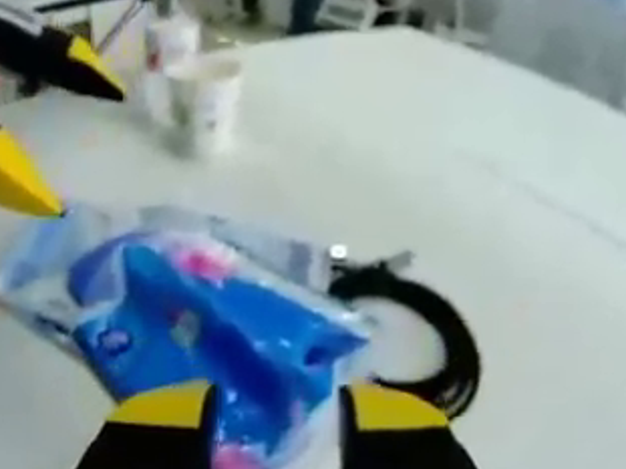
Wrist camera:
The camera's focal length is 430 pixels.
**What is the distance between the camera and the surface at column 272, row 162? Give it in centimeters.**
About 40.2 centimeters.

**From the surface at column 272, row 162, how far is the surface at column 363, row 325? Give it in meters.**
About 0.235 meters.

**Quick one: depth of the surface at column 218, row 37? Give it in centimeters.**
About 362.8 centimeters.

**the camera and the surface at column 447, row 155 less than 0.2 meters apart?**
No.

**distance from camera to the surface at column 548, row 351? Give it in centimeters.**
About 24.8 centimeters.

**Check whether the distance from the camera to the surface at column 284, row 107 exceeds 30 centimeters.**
Yes.

